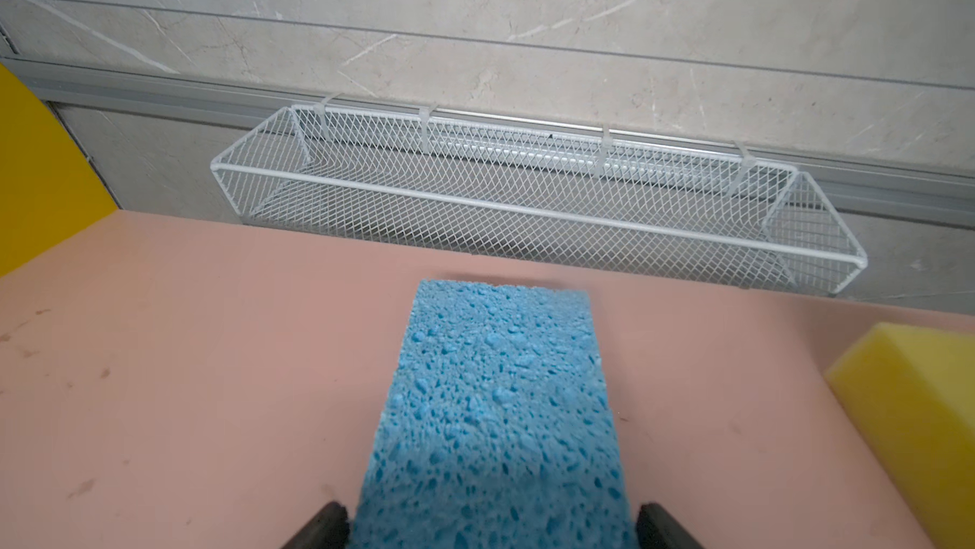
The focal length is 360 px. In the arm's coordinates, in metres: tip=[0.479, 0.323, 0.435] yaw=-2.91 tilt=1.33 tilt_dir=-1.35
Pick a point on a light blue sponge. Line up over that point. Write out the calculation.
Light blue sponge: pixel (493, 543)
Going straight down, the gripper lands at: (491, 518)
Error right in the image ≈ 0.001 m
Error up in the image ≈ -0.006 m
Image right, in the arm's axes = (cos(yaw), sin(yaw)) = (cos(-2.91), sin(-2.91)) = (-0.973, -0.230)
Image up, in the arm's axes = (-sin(yaw), cos(yaw)) = (0.230, -0.973)
Move = error right × image right + error up × image up = 0.001 × (-0.973, -0.230) + (-0.006) × (0.230, -0.973) = (-0.002, 0.006) m
Target = tip + move = (0.479, 0.323) + (-0.002, 0.006) = (0.477, 0.329) m
Distance to move = √((-0.002)² + 0.006²) = 0.006 m
Lined up before moving (within 0.02 m)? 0.006 < 0.02, so yes
